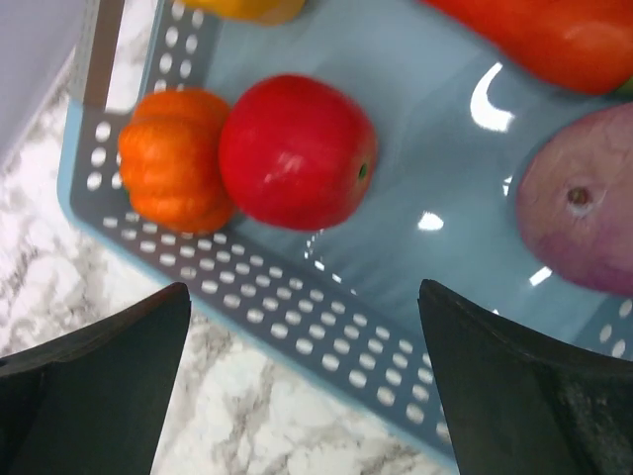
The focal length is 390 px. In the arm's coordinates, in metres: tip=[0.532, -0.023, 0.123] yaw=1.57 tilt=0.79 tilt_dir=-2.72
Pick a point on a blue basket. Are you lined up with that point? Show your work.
Blue basket: pixel (435, 129)
Going straight down, the gripper lands at: (371, 246)
Gap right in the image ≈ 0.036 m
Gap up in the image ≈ 0.068 m
Image right, in the arm's axes = (cos(yaw), sin(yaw)) = (cos(1.57), sin(1.57)) = (0.001, 1.000)
Image up, in the arm's axes = (-sin(yaw), cos(yaw)) = (-1.000, 0.001)
Move = gap right × image right + gap up × image up = 0.036 × (0.001, 1.000) + 0.068 × (-1.000, 0.001) = (-0.068, 0.036) m
Target = tip + move = (0.532, -0.023) + (-0.068, 0.036) = (0.464, 0.013) m
Length of the move = √((-0.068)² + 0.036²) = 0.077 m
Lined up (within 0.02 m)? 0.077 ≥ 0.02, so no
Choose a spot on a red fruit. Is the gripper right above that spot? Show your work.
Red fruit: pixel (297, 148)
Going straight down, the gripper lands at: (371, 246)
Gap right in the image ≈ -0.013 m
Gap up in the image ≈ 0.055 m
Image right, in the arm's axes = (cos(yaw), sin(yaw)) = (cos(1.57), sin(1.57)) = (0.001, 1.000)
Image up, in the arm's axes = (-sin(yaw), cos(yaw)) = (-1.000, 0.001)
Move = gap right × image right + gap up × image up = -0.013 × (0.001, 1.000) + 0.055 × (-1.000, 0.001) = (-0.055, -0.013) m
Target = tip + move = (0.532, -0.023) + (-0.055, -0.013) = (0.477, -0.036) m
Length of the move = √((-0.055)² + (-0.013)²) = 0.057 m
Lined up (within 0.02 m)? 0.057 ≥ 0.02, so no
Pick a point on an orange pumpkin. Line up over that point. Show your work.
Orange pumpkin: pixel (168, 158)
Going straight down, the gripper lands at: (371, 246)
Gap right in the image ≈ -0.084 m
Gap up in the image ≈ 0.053 m
Image right, in the arm's axes = (cos(yaw), sin(yaw)) = (cos(1.57), sin(1.57)) = (0.001, 1.000)
Image up, in the arm's axes = (-sin(yaw), cos(yaw)) = (-1.000, 0.001)
Move = gap right × image right + gap up × image up = -0.084 × (0.001, 1.000) + 0.053 × (-1.000, 0.001) = (-0.053, -0.084) m
Target = tip + move = (0.532, -0.023) + (-0.053, -0.084) = (0.479, -0.107) m
Length of the move = √((-0.053)² + (-0.084)²) = 0.099 m
Lined up before moving (within 0.02 m)? 0.099 ≥ 0.02, so no
